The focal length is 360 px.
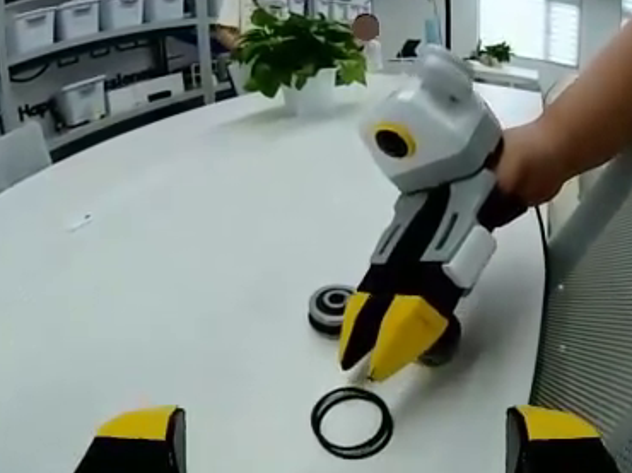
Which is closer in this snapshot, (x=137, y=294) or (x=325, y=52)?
(x=137, y=294)

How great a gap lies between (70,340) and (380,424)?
270 mm

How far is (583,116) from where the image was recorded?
8.41 inches

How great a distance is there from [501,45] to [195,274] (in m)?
4.432

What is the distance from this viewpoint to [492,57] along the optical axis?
3.486 m

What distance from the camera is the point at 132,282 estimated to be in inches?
13.06

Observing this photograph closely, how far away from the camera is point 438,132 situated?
191 millimetres

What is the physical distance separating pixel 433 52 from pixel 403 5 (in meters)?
5.631

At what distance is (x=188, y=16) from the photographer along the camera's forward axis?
224.9 centimetres

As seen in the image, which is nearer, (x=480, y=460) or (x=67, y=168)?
(x=480, y=460)

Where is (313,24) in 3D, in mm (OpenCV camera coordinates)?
(-22, -542, 819)

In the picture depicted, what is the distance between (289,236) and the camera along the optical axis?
0.382 metres

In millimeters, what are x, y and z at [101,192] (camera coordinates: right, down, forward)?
(-401, -83, 587)

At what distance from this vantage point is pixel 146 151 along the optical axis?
0.803m

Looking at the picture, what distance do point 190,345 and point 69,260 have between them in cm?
26.0

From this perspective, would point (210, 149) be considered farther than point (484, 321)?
Yes

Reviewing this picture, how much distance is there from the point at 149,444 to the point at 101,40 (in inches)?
96.56

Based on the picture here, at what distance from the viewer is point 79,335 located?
267 mm

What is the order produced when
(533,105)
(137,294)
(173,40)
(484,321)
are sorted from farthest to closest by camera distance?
1. (173,40)
2. (533,105)
3. (137,294)
4. (484,321)

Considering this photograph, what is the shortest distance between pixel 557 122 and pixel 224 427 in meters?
0.317

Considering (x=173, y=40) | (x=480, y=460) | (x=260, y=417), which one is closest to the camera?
(x=480, y=460)

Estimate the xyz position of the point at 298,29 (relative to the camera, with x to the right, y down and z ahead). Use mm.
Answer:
(-59, -520, 810)

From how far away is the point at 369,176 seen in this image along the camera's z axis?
0.511 meters
